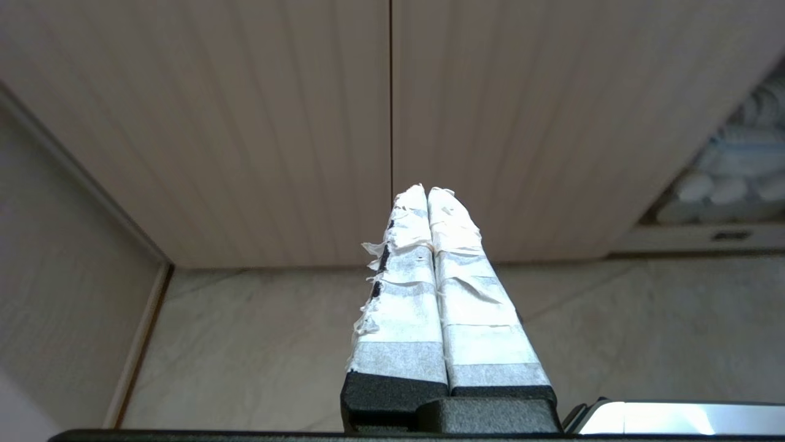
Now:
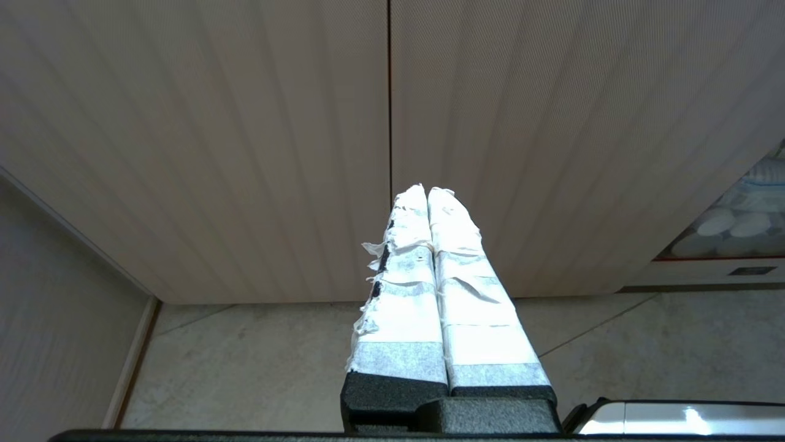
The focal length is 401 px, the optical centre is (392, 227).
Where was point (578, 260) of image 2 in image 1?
[567, 221]
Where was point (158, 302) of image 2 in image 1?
[171, 266]
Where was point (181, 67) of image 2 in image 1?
[206, 20]
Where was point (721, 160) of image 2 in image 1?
[692, 116]
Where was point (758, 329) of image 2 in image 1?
[737, 292]
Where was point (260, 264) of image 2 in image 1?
[269, 224]
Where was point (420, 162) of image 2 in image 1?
[418, 116]
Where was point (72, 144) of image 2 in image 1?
[103, 97]
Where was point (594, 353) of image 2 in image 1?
[583, 314]
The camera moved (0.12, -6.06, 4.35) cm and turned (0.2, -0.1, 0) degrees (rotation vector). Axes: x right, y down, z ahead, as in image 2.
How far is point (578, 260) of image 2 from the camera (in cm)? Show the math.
Same point in image 1: (567, 221)
Lens distortion: small
With the camera's turn undone = (567, 221) rotated by (-0.2, 0.1, 0) degrees = (568, 222)
Parallax in y = 222 - 260 = -38 px
Pixels from centre = 222 - 227 = -5 px
Depth = (focal length * move down - pixels from centre * move ahead) / parallax = (401 * (-6.06) - (-5) * 4.35) / (-38) = (-2430.06 - (-21.75)) / (-38) = -2408.31 / (-38) = 63.4 cm
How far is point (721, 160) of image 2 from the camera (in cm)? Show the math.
Same point in image 1: (692, 116)
Lens distortion: small
With the camera's turn undone = (692, 116) rotated by (-0.2, 0.1, 0) degrees = (693, 117)
Parallax in y = 117 - 160 = -43 px
Pixels from centre = 117 - 227 = -110 px
Depth = (focal length * move down - pixels from centre * move ahead) / parallax = (401 * (-6.06) - (-110) * 4.35) / (-43) = (-2430.06 - (-478.5)) / (-43) = -1951.56 / (-43) = 45.4 cm
